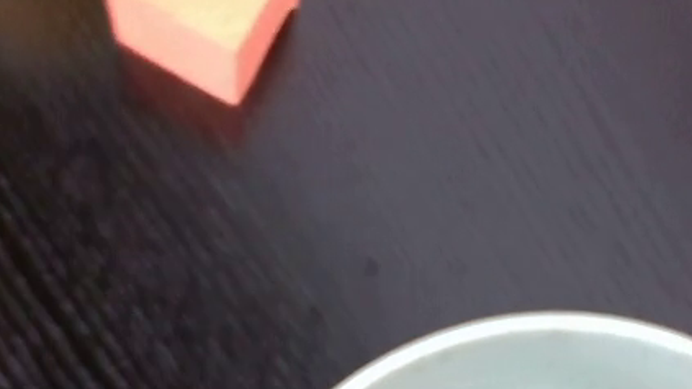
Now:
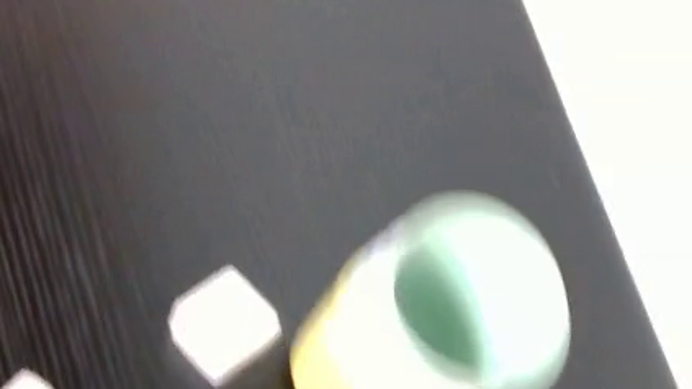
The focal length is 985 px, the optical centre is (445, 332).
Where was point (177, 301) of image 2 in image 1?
out of view
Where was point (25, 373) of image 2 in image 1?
out of view
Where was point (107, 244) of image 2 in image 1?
out of view
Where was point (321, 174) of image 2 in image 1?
out of view
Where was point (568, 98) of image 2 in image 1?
out of view
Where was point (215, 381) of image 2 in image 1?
out of view
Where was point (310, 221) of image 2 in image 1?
out of view
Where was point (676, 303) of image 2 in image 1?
out of view
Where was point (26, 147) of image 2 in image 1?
out of view
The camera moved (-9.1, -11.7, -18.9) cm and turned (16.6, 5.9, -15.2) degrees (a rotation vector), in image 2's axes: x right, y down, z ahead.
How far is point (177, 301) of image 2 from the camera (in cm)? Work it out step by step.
In image 1: out of view, so can't triangulate
Depth by eye ≈ 48.0 cm
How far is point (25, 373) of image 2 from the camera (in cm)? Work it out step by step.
In image 1: out of view, so can't triangulate
Depth by eye ≈ 43.8 cm
